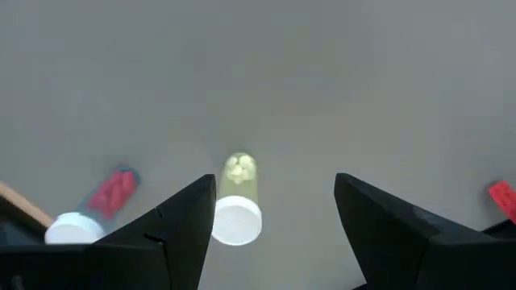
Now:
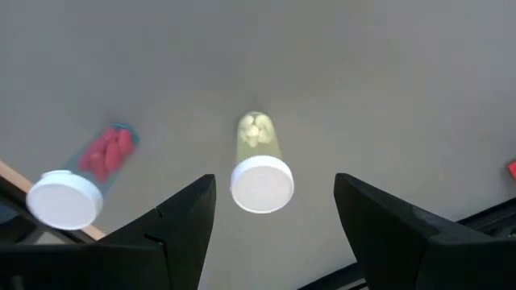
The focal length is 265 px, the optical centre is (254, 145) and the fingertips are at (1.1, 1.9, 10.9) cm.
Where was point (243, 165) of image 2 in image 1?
[220, 203]
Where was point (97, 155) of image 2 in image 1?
[103, 196]
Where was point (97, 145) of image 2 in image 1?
[103, 188]
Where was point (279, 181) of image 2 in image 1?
[249, 219]
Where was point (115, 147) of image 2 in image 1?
[119, 188]
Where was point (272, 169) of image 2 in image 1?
[243, 209]
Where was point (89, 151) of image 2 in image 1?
[96, 194]
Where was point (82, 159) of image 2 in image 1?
[90, 201]
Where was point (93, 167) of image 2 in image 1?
[99, 207]
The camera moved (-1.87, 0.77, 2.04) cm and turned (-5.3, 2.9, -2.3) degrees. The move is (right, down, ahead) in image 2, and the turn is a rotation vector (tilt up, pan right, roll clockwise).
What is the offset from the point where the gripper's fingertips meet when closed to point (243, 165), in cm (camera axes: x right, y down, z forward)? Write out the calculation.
In image 1: (220, 203)
Lens distortion: small
Without the rotation = (220, 203) rotated by (5.3, -2.9, 2.3) degrees = (205, 176)
Shift in x = 205 − 243 = -38 px
Pixels from centre = 205 − 254 = -49 px
Depth = (focal length × move right − pixels from centre × move ahead) ÷ shift = (265 × (-1.87) − (-49) × 2.04) ÷ (-38) = (-495.55 − (-99.96)) ÷ (-38) = -395.59 ÷ (-38) = 10.4 cm
Right of the camera = (x − centre x) × depth ÷ focal length = (243 − 254) × 10.4 ÷ 265 = -0.4 cm
Down from the camera = (y − centre y) × depth ÷ focal length = (165 − 145) × 10.4 ÷ 265 = 0.8 cm
Offset = (right, down, depth) − fingertips = (-0.4, 0.8, 10.4) − (1.1, 1.9, 10.9) = (-1.5, -1.1, -0.5) cm
Between the fingers? maybe
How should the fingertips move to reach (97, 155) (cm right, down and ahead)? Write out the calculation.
In image 1: (103, 196)
Lens distortion: small
Without the rotation = (103, 196) rotated by (5.3, -2.9, 2.3) degrees = (85, 166)
Shift in x = 85 − 97 = -12 px
Pixels from centre = 85 − 254 = -169 px
Depth = (focal length × move right − pixels from centre × move ahead) ÷ shift = (265 × (-1.87) − (-169) × 2.04) ÷ (-12) = (-495.55 − (-344.76)) ÷ (-12) = -150.79 ÷ (-12) = 12.6 cm
Right of the camera = (x − centre x) × depth ÷ focal length = (97 − 254) × 12.6 ÷ 265 = -7.5 cm
Down from the camera = (y − centre y) × depth ÷ focal length = (155 − 145) × 12.6 ÷ 265 = 0.5 cm
Offset = (right, down, depth) − fingertips = (-7.5, 0.5, 12.6) − (1.1, 1.9, 10.9) = (-8.6, -1.4, 1.7) cm
Between the fingers? no
